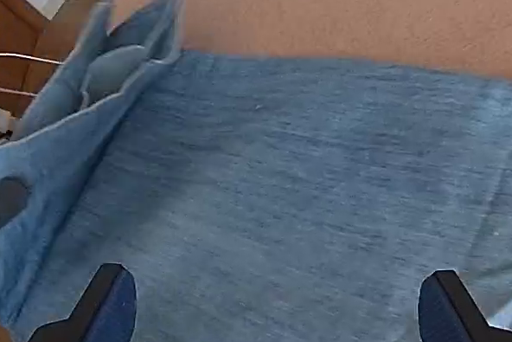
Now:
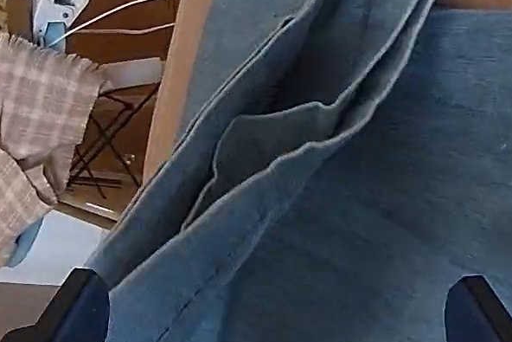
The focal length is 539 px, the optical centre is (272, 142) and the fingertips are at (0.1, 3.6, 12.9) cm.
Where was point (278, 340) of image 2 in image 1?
[104, 223]
